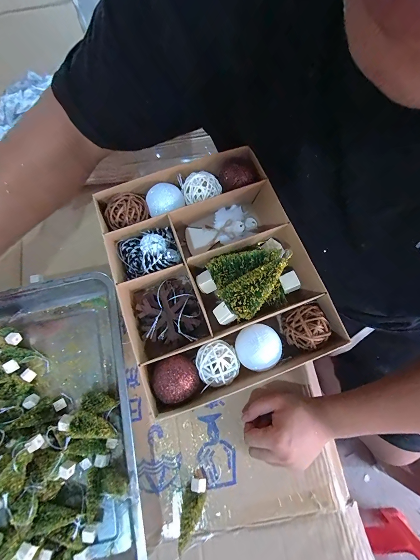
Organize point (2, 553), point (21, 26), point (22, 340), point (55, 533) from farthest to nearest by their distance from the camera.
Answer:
point (21, 26)
point (22, 340)
point (55, 533)
point (2, 553)

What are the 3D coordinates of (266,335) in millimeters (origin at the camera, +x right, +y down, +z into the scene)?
(46, 45, 204)

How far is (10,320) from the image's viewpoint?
44.3 centimetres

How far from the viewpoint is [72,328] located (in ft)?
1.482

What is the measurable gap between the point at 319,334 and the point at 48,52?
3.671 feet

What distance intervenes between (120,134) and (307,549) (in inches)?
23.64

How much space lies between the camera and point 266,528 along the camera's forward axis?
36.4 cm

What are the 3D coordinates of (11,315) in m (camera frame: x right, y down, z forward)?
(-0.355, 0.064, 0.452)

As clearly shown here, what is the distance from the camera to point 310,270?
0.223 metres

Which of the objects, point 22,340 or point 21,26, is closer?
point 22,340

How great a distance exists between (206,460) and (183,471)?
0.123 ft

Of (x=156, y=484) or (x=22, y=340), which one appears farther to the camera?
(x=22, y=340)

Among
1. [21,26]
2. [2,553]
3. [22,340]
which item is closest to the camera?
[2,553]

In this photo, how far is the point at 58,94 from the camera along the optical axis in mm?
269

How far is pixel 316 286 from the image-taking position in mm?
220

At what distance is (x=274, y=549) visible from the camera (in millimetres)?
354

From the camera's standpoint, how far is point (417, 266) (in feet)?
0.815

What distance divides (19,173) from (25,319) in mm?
268

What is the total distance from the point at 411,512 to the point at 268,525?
3.381 ft

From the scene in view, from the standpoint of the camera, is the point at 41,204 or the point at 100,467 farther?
the point at 100,467

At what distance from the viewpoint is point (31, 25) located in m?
0.694

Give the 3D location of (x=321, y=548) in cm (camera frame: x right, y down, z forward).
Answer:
(15.4, 37.3, 35.1)

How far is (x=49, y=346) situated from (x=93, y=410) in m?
0.149
